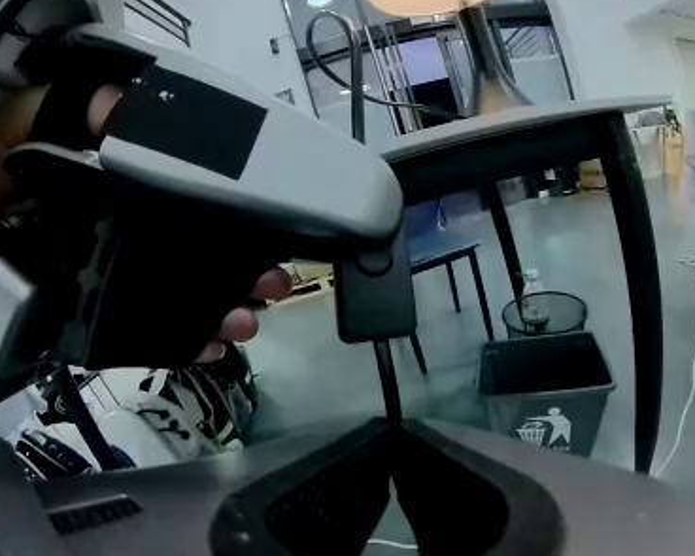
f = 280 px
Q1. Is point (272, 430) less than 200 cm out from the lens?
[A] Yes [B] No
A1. A

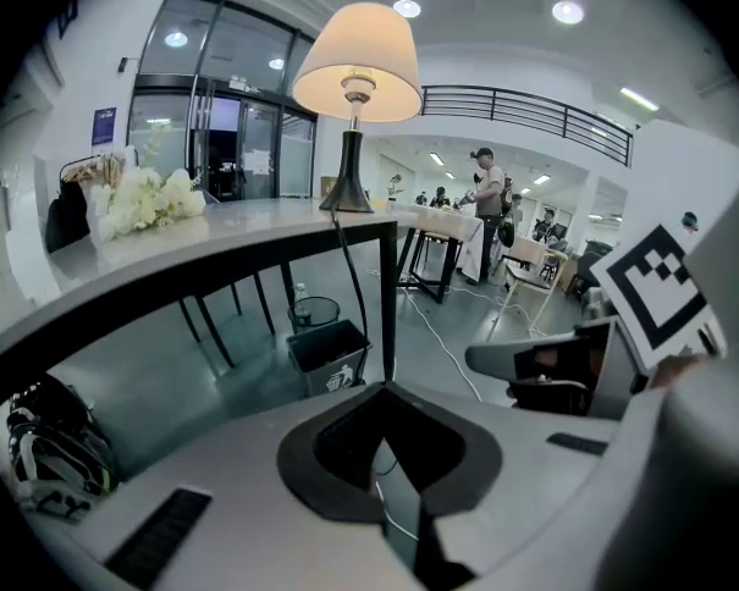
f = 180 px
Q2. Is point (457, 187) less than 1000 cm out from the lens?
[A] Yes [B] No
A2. A

